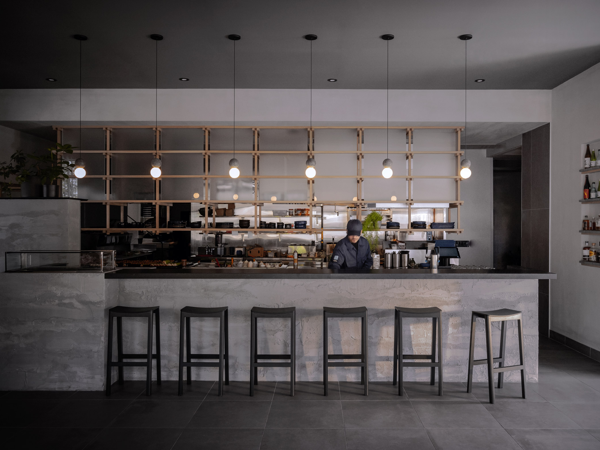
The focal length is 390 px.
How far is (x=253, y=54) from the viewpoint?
4.78 metres

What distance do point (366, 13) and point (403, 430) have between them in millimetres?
3778

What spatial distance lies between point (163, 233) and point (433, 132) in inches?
201

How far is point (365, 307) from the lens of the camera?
12.4 feet

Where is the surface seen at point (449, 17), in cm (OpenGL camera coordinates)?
(148, 206, -379)

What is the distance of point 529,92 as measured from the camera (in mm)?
5896

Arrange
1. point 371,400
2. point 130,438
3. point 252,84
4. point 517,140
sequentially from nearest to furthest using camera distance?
point 130,438 < point 371,400 < point 252,84 < point 517,140

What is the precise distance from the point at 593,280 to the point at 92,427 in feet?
18.7

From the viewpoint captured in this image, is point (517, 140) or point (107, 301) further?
point (517, 140)

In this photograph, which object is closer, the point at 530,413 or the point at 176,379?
the point at 530,413

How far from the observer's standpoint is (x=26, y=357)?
13.0 feet

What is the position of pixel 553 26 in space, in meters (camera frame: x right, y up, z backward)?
(2.64, 2.07, -3.94)

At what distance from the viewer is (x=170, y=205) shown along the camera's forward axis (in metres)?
6.86

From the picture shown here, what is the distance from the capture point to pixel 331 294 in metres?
4.11

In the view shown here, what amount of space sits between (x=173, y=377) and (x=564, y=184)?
5.72 metres

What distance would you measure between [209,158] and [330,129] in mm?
2091

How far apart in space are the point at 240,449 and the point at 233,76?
4683 millimetres

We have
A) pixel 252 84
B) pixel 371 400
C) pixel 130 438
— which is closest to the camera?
pixel 130 438

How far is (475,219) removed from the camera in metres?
8.94

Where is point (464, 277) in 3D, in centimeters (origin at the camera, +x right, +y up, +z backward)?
(168, -53, -388)

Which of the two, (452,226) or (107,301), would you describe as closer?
(107,301)

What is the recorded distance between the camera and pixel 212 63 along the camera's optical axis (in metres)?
5.09

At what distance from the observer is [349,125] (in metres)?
6.25
